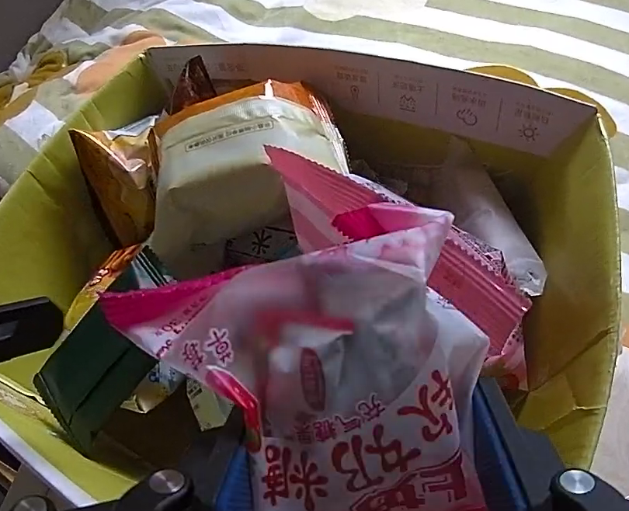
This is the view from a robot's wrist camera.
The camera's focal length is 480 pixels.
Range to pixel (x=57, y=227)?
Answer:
274 mm
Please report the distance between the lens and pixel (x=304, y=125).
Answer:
225 mm
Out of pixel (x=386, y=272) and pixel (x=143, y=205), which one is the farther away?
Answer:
pixel (x=143, y=205)
